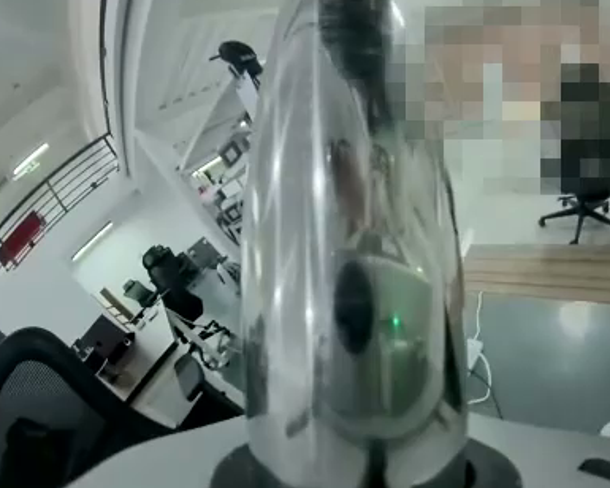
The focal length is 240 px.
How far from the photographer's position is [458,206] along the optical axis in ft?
7.833

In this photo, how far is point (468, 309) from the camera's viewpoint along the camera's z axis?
97.7 cm

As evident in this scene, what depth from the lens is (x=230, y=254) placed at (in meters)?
3.167

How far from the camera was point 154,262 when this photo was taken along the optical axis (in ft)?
7.613

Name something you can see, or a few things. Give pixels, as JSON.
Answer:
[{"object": "chrome wand", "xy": [349, 271]}]
